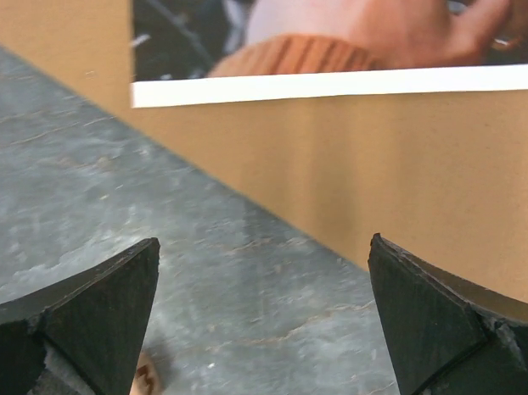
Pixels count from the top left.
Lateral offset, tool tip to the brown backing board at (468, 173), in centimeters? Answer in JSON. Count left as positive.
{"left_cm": -13}
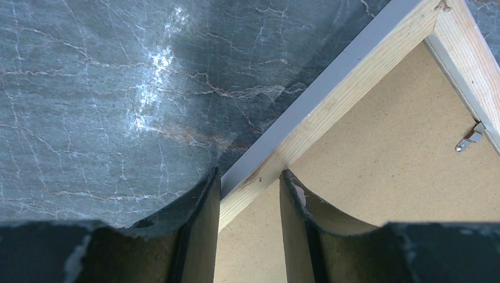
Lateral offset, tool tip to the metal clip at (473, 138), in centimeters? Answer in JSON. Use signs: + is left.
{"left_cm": -14}
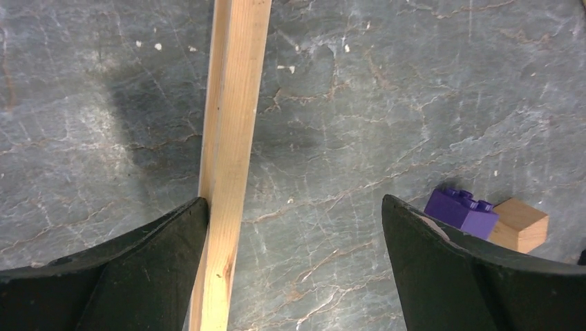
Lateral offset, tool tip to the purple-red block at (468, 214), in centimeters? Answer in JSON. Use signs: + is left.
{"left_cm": -11}
